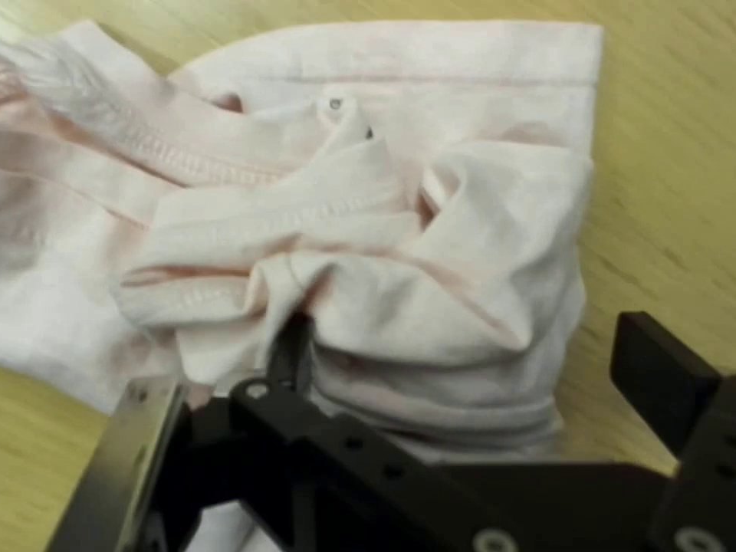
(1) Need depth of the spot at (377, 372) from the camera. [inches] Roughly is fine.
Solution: 6 inches
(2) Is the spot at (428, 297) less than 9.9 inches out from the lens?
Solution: yes
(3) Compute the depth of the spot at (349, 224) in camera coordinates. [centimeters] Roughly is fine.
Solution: 16 centimeters
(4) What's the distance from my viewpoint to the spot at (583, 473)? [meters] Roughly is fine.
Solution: 0.09 meters
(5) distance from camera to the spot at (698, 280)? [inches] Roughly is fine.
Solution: 9 inches
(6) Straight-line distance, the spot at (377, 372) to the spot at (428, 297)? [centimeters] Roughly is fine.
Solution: 3 centimeters
